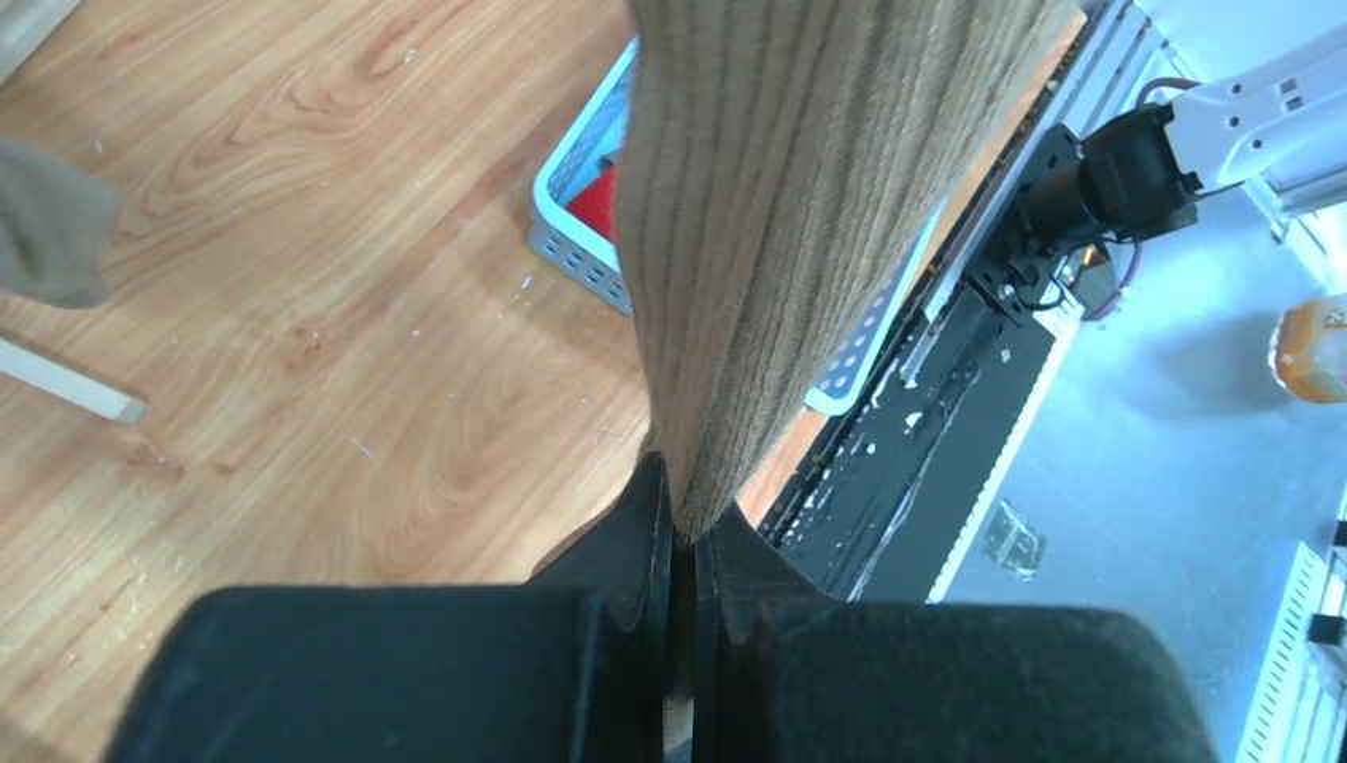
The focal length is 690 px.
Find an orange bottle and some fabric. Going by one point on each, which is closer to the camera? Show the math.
Orange bottle: at (1306, 358), depth ≈ 65.1 cm
Fabric: at (53, 263), depth ≈ 31.2 cm
Depths: 31.2 < 65.1
Closer: fabric
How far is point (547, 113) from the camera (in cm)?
43.5
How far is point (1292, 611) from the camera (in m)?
0.64
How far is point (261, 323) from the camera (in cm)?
35.7
